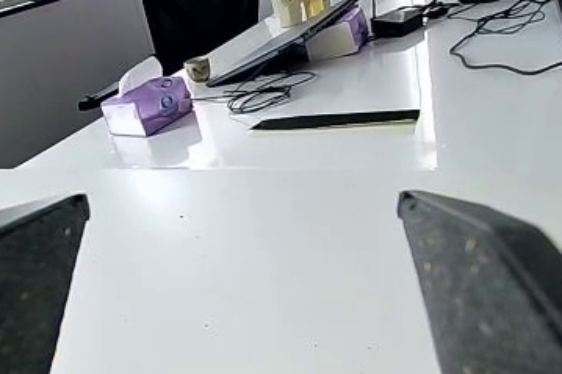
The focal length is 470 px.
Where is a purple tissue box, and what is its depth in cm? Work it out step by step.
Position in the image: (151, 107)
Edges: (109, 127), (186, 90)
Span in pixels = √((186 - 109)² + (127 - 90)²) = 85 px
Physical span ≈ 14.2 cm
Distance = focal length × physical span / span in pixels = 470 × 14.2 / 85 = 78.5 cm
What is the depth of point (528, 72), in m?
0.593
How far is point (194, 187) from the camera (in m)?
0.543
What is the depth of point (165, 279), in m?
0.398
